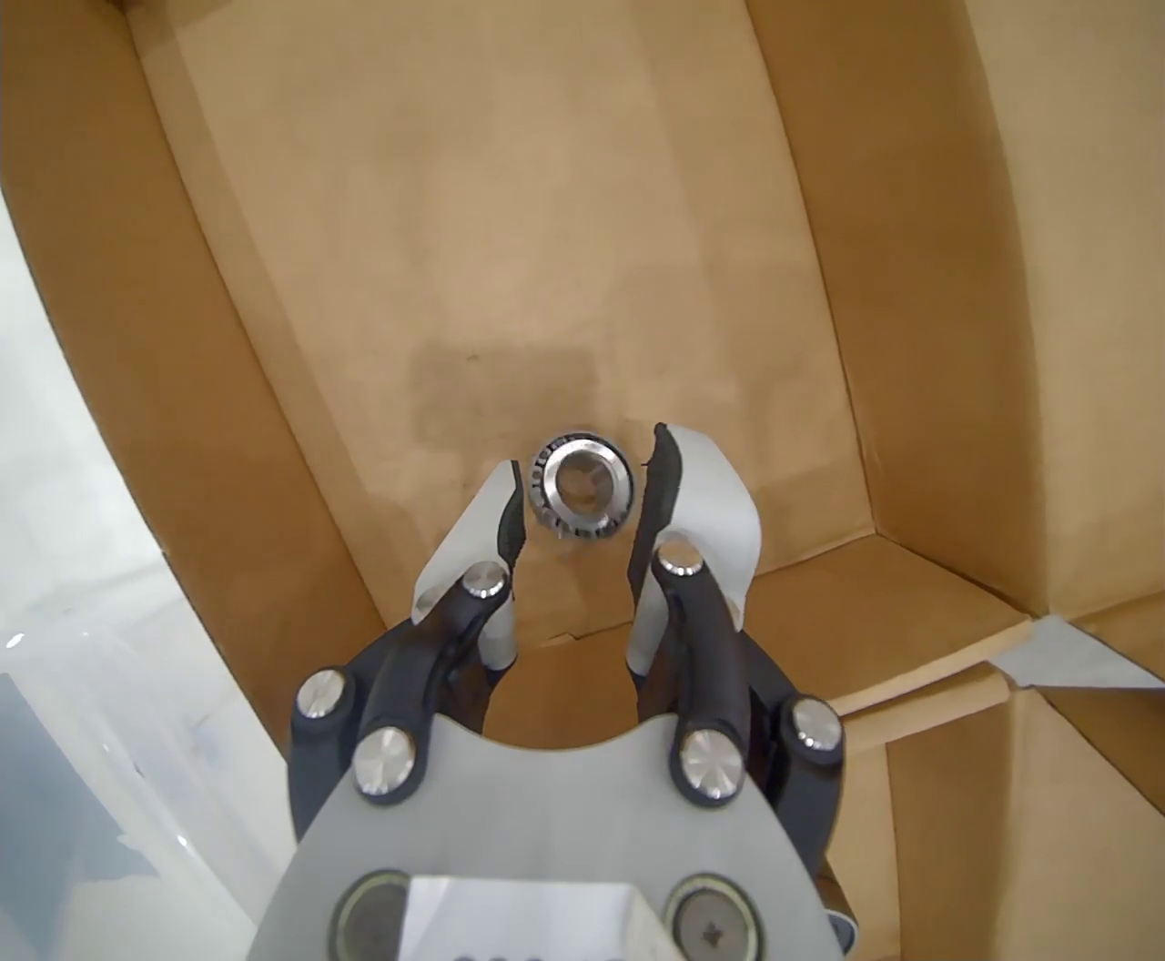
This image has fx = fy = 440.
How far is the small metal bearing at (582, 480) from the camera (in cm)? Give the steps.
True span: about 3.7 cm
Edge pixels: (582, 432), (582, 539)
Span in the image = 539 - 432 = 107 px
Distance = focal length * true span / span in the image = 440 * 3.7 / 107 = 15.2 cm
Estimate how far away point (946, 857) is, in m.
0.150
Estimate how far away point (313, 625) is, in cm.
14.3
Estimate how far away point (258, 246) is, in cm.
14.6
